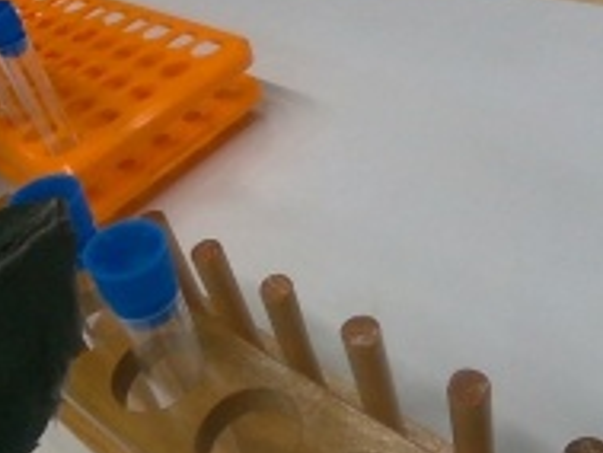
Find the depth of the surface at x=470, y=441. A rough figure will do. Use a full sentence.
The distance between the lens and the surface at x=470, y=441 is 6 inches.
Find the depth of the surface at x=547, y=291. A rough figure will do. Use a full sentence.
The distance between the lens and the surface at x=547, y=291 is 10 inches.
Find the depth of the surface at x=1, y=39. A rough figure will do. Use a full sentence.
The distance between the lens and the surface at x=1, y=39 is 11 inches.
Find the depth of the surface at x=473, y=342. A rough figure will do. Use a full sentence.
The distance between the lens and the surface at x=473, y=342 is 10 inches.
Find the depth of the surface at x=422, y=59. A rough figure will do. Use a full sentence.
The distance between the lens and the surface at x=422, y=59 is 15 inches.
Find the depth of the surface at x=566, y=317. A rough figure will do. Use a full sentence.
The distance between the lens and the surface at x=566, y=317 is 10 inches.
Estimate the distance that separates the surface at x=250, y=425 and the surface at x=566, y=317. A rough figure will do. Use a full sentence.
The Euclidean distance from the surface at x=250, y=425 to the surface at x=566, y=317 measures 5 inches.
